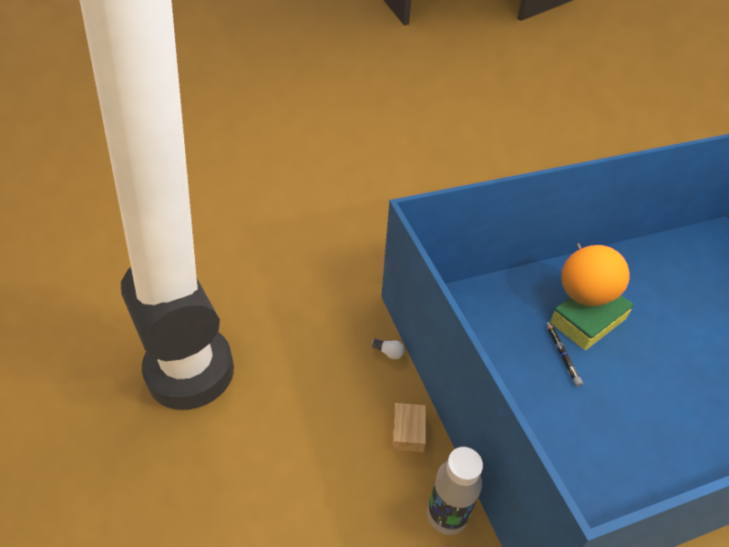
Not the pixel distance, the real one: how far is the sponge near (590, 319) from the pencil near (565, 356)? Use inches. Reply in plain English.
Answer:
The segment joining the sponge near (590, 319) and the pencil near (565, 356) has a length of 2.4 inches.
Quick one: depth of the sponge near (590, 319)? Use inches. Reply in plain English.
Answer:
The estimated depth of the sponge near (590, 319) from the camera is 28.9 inches.
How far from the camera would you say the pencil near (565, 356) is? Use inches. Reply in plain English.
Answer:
From the viewpoint of this photo, the pencil near (565, 356) is 28.3 inches away.
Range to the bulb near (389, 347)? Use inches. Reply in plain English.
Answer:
Looking through the camera, the bulb near (389, 347) is about 27.9 inches away.
